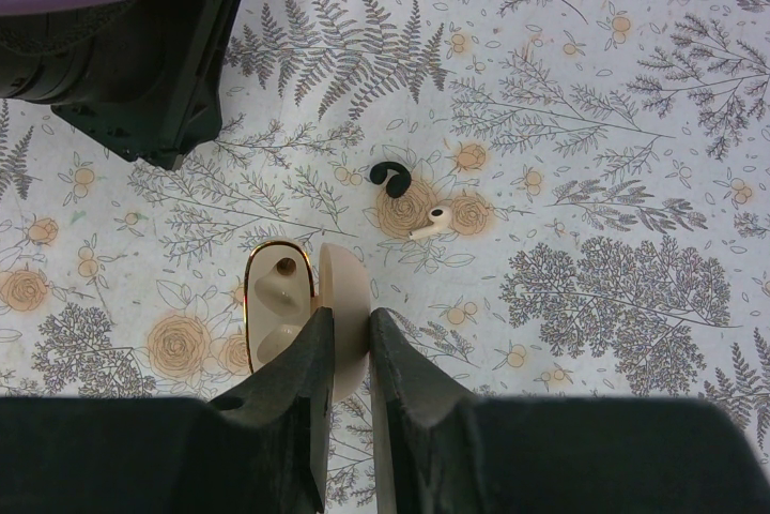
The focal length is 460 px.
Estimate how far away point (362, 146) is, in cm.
31.0
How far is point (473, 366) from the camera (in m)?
0.298
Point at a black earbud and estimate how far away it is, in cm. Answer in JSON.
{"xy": [398, 184], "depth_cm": 29.7}
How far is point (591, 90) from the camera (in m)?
0.318
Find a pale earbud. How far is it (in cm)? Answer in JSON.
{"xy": [442, 216], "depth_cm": 29.1}
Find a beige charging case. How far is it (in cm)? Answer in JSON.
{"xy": [281, 304], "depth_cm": 15.5}
